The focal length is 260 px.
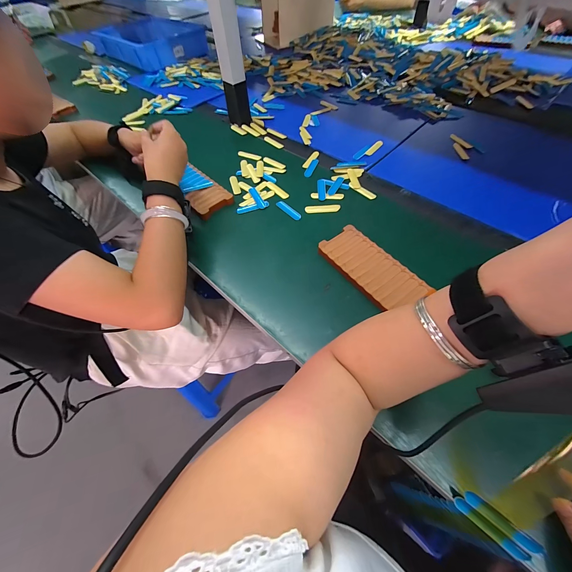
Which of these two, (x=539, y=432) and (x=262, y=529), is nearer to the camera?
(x=262, y=529)

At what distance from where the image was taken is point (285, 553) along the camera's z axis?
0.122 metres

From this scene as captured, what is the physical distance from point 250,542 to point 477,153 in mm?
707

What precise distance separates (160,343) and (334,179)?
19.28 inches

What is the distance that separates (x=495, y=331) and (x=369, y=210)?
36.4 cm

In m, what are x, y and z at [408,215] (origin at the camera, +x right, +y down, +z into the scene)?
(0.225, -0.130, 0.475)

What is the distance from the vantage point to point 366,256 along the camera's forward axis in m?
0.398

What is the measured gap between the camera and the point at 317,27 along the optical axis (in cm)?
95.6

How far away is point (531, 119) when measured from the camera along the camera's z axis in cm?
59.9

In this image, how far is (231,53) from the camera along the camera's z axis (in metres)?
0.540

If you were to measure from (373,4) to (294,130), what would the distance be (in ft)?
3.529

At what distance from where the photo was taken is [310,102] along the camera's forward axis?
0.709m

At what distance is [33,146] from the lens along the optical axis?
0.534 m

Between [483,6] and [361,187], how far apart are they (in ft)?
3.989

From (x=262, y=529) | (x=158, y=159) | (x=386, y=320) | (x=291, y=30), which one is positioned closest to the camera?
(x=262, y=529)

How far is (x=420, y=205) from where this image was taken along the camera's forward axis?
0.476 m

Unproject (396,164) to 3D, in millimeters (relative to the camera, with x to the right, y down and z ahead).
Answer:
(231, -255, 543)

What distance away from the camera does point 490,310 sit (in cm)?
16.2

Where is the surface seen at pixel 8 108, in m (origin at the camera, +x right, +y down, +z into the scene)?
(-0.337, -0.216, 0.314)

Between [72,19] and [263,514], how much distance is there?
285.0 cm

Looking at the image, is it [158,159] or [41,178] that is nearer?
[158,159]

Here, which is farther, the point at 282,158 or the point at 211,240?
the point at 282,158

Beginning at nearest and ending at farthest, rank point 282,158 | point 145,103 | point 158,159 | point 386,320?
point 386,320 → point 158,159 → point 282,158 → point 145,103
